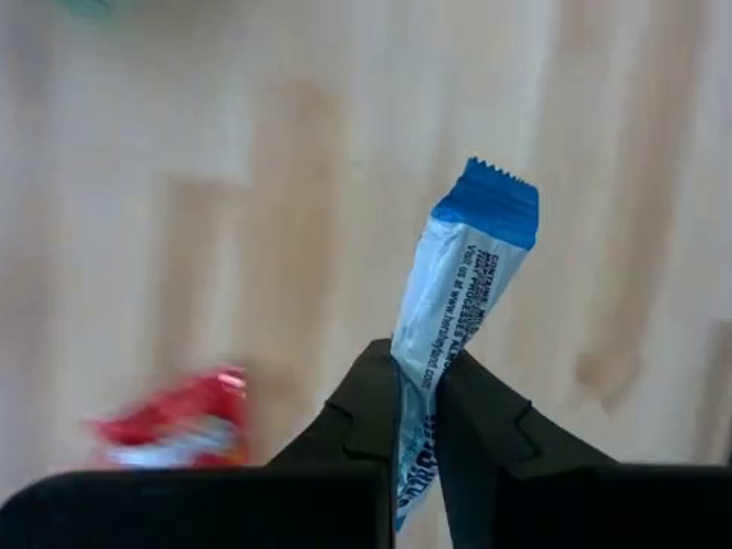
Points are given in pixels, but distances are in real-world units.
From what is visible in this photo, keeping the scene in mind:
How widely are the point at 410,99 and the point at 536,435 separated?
19.5 cm

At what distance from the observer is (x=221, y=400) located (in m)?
0.245

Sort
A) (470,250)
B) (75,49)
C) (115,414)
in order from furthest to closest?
(115,414) > (75,49) > (470,250)

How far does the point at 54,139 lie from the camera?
8.94 inches

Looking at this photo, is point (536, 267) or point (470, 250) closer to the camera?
point (470, 250)

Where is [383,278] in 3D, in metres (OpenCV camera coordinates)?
(0.009, 0.002, 0.245)

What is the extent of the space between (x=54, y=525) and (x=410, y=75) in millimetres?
227

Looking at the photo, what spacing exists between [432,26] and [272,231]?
0.120m

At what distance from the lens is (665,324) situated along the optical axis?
256 mm

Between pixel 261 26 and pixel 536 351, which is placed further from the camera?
pixel 536 351

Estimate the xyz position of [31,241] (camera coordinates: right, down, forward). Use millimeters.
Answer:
(-160, -16, 235)

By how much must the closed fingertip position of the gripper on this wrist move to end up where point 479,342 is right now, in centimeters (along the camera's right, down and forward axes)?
(4.8, 1.5, 14.4)

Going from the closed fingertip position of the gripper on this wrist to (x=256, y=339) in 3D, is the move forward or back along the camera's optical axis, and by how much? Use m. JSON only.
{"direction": "forward", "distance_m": 0.138}

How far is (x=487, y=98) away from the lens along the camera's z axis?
0.762 feet

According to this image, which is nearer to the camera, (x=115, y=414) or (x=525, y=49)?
(x=525, y=49)

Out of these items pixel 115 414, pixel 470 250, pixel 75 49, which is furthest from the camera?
pixel 115 414

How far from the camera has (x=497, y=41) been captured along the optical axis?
0.228m

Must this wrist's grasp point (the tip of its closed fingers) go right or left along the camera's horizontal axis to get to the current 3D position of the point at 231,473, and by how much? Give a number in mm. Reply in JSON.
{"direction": "left", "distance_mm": 21}

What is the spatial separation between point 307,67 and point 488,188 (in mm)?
167

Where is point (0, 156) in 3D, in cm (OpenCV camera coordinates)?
(-16.9, -5.5, 22.7)

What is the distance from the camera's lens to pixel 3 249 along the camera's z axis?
0.235 m

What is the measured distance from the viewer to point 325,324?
248mm

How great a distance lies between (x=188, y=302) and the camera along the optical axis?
0.798 feet

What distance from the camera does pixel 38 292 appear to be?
0.239 metres

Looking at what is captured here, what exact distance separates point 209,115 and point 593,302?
0.210 metres

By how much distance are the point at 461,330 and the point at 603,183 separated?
19.1 centimetres

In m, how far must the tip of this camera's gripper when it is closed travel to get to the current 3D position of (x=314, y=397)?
0.156
